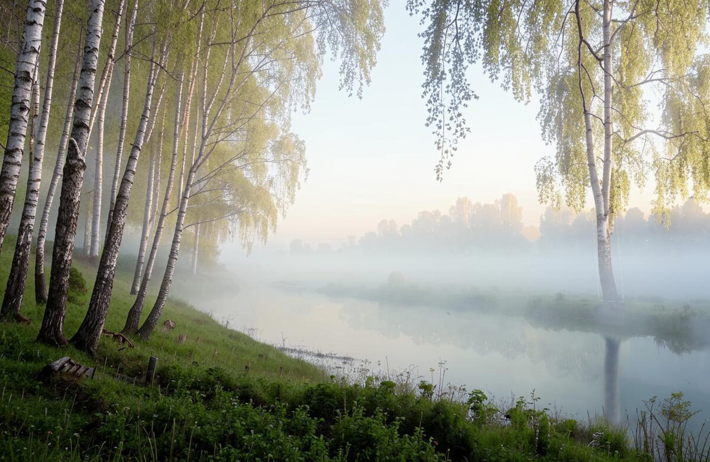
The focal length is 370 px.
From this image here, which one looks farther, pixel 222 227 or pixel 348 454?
pixel 222 227

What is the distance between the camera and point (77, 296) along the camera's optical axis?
9930mm

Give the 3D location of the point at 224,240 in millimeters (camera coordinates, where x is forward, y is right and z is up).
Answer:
(32188, -11427, -855)

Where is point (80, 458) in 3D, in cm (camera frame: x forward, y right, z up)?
(319, -238, -197)

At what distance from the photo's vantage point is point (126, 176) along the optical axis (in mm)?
7133

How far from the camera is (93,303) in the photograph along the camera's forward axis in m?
6.57

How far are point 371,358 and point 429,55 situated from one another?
11.2 meters

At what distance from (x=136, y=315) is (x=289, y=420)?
20.4ft

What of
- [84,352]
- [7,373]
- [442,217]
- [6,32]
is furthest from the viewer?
[442,217]

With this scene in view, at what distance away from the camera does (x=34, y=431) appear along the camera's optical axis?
3.54 metres

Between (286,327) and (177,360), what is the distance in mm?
11224

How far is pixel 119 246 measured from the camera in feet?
22.9

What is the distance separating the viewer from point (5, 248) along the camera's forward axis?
13.5 metres

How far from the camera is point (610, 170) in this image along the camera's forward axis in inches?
536

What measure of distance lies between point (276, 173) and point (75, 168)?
611 inches

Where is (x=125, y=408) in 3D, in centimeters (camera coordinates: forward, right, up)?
(401, -251, -194)

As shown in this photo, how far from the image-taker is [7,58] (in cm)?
1196

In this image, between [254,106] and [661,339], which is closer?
[661,339]

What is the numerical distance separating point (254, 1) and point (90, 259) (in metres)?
14.1

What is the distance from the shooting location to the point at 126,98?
10094 millimetres

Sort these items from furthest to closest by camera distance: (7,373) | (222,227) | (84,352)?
(222,227), (84,352), (7,373)

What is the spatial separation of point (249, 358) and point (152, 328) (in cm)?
245

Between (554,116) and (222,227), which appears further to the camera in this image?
(222,227)
